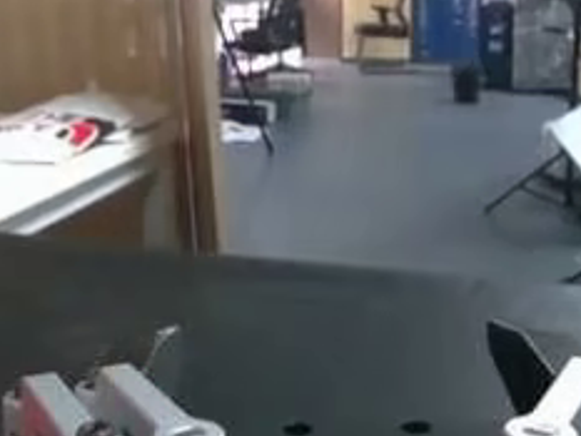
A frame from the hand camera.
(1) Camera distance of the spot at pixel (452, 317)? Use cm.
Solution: 58.4 cm
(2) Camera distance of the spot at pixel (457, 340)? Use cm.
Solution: 55.2 cm
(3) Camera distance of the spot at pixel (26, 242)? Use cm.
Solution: 76.0 cm
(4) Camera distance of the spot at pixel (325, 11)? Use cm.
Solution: 699.3 cm
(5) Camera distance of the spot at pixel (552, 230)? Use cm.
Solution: 326.4 cm
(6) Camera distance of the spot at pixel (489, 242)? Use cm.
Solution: 317.0 cm
